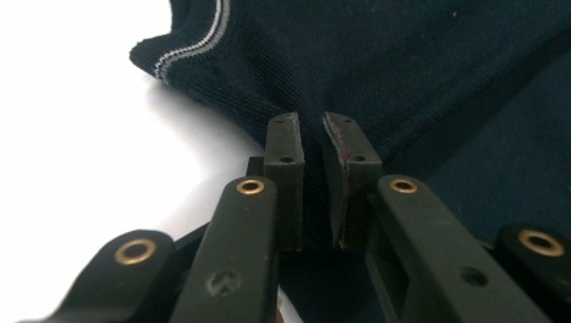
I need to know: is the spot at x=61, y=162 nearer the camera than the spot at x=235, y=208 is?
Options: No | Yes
No
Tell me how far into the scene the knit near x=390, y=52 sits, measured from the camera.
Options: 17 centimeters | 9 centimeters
17 centimeters
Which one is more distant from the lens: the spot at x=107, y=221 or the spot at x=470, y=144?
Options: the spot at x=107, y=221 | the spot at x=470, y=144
the spot at x=470, y=144
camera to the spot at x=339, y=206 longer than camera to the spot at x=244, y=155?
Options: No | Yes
No
